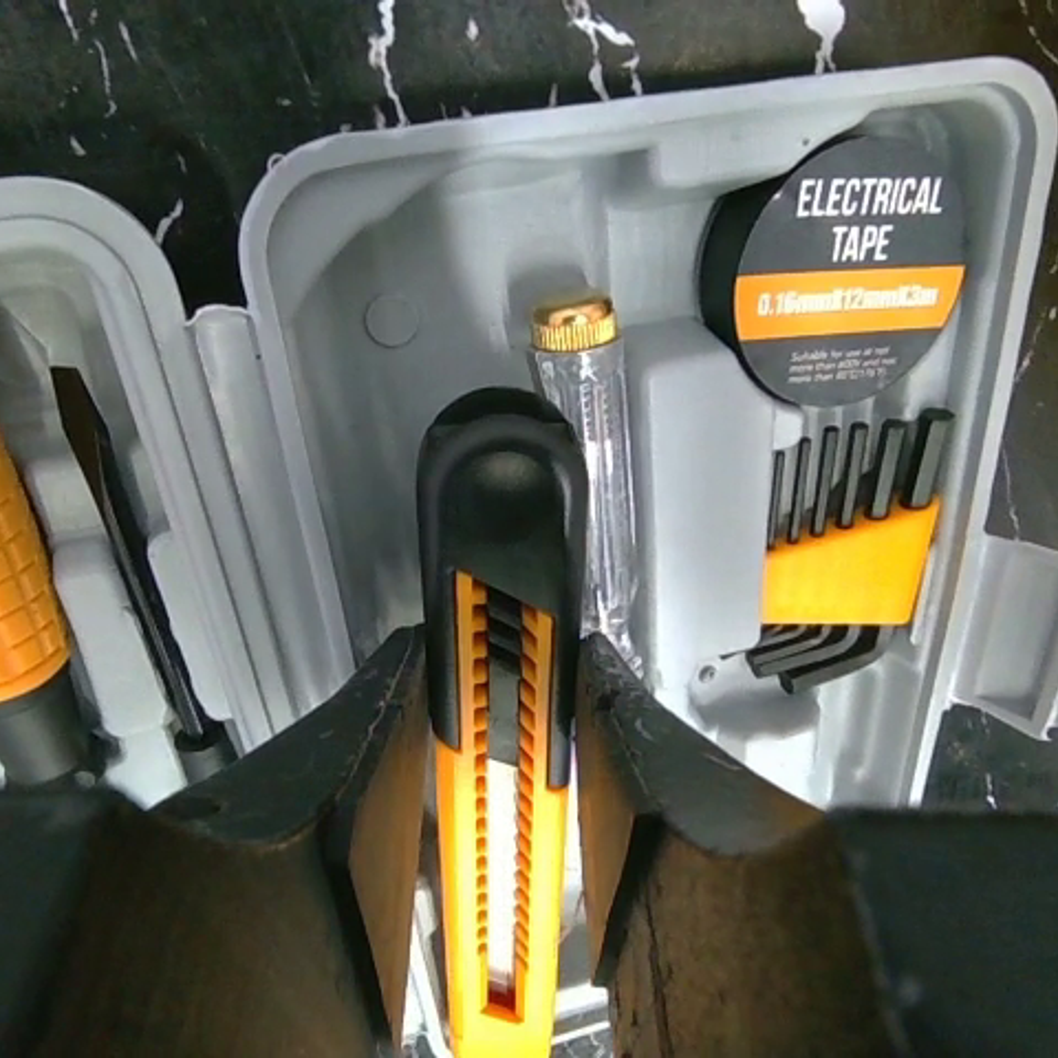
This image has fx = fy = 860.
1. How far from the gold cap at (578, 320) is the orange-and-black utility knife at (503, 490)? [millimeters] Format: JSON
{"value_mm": 30}
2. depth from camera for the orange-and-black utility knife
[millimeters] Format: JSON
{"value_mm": 121}
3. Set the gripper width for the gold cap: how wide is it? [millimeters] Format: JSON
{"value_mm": 13}
